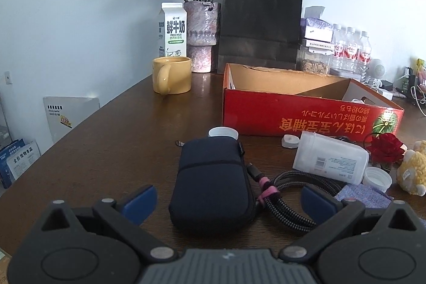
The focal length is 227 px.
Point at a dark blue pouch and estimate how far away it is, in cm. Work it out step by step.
Position in the image: (212, 180)
Edge pixels: (172, 194), (248, 178)
Span in the image = √((248 - 172)² + (194 - 178)²) = 78 px
True span ≈ 7.2 cm
Distance from the camera = focal length · true span / span in the image = 227 · 7.2 / 78 = 21.0 cm
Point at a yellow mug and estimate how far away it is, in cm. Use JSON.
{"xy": [171, 75], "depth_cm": 48.6}
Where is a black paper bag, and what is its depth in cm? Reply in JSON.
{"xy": [260, 22], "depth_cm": 65.3}
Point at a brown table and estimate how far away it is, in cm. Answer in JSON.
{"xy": [109, 146], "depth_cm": 29.2}
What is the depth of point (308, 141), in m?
0.241
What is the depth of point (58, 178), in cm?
21.7
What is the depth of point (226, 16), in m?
0.653
